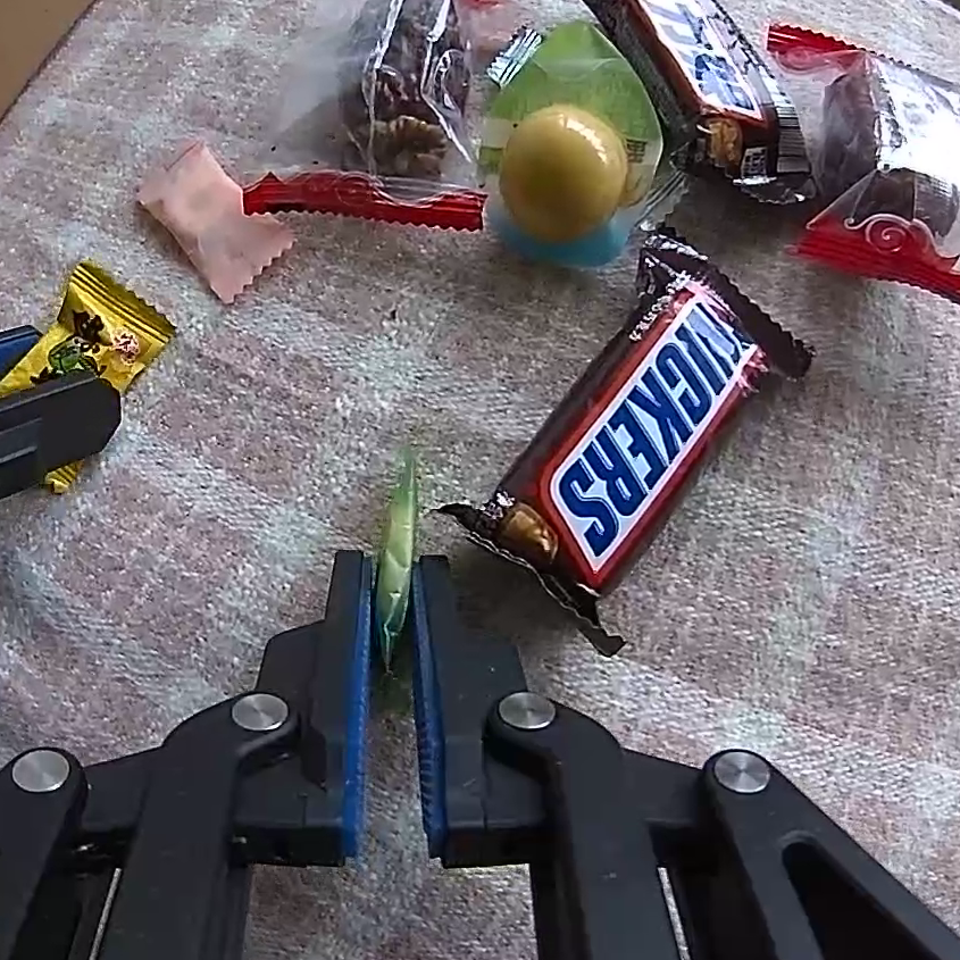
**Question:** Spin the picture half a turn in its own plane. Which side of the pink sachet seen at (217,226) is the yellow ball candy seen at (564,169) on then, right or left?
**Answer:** left

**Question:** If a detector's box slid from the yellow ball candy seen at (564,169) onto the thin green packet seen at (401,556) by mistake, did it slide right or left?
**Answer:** left

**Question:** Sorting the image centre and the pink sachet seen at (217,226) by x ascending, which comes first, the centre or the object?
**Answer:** the object

